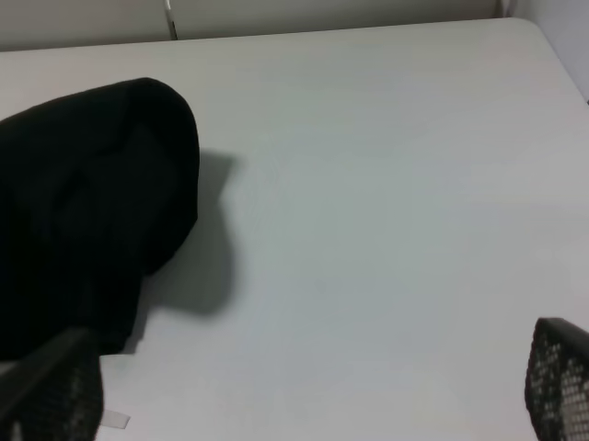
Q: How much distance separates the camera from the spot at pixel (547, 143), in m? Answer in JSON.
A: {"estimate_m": 0.54}
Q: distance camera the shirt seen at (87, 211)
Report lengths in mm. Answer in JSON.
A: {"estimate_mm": 403}
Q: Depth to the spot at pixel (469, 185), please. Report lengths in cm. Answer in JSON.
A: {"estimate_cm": 51}
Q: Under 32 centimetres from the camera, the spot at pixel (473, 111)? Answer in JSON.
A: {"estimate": false}
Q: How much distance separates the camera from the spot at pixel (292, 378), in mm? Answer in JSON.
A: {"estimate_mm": 394}
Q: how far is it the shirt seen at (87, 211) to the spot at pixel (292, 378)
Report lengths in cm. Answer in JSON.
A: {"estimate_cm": 19}
